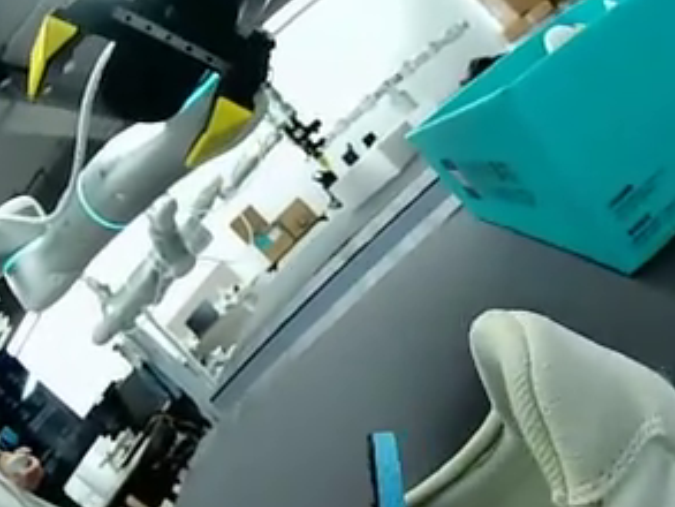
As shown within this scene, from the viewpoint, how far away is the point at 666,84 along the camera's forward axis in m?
0.236

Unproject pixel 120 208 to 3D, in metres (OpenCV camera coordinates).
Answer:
(-0.261, -0.063, 0.546)

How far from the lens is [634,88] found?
0.237 meters

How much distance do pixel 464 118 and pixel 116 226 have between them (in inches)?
17.35

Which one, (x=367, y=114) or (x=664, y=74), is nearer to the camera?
(x=664, y=74)

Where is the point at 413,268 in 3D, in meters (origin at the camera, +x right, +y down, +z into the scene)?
(0.104, 0.020, 0.663)

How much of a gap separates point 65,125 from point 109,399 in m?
2.983

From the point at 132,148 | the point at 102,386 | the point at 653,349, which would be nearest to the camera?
the point at 653,349

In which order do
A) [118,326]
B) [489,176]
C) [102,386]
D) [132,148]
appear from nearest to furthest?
[489,176] < [132,148] < [118,326] < [102,386]

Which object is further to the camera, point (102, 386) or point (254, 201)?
point (102, 386)

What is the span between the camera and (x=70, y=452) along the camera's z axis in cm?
229.8

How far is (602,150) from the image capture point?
24.5 cm

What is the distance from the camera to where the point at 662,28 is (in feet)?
0.752

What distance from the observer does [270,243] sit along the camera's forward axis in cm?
454.0

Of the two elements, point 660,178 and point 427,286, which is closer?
point 660,178

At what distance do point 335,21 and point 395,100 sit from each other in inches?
49.82

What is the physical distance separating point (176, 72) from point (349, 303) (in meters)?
0.557

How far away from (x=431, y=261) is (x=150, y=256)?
143.4 cm

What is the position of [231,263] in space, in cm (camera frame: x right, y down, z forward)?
(-102.3, 7.9, 461.7)

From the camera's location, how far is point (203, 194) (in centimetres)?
231.3

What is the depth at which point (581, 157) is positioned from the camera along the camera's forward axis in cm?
24.7

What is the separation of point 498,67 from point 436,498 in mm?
580

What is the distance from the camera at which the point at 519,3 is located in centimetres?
221.7
